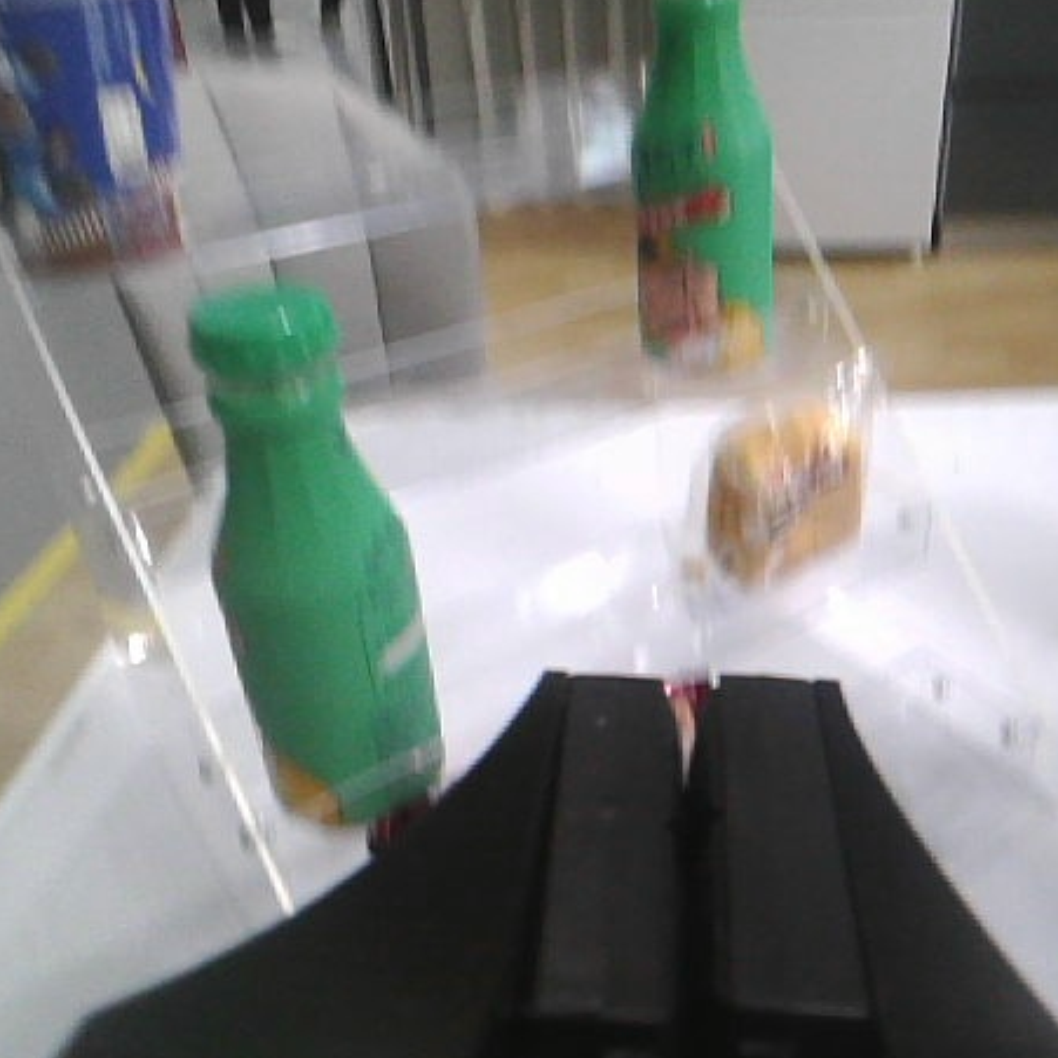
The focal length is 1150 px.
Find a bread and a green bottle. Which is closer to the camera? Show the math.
Bread: at (787, 468), depth ≈ 51.5 cm
Green bottle: at (317, 589), depth ≈ 37.7 cm
Depths: 37.7 < 51.5
Closer: green bottle
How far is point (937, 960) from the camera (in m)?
0.08
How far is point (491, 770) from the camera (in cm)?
9.4
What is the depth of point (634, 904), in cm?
8.1
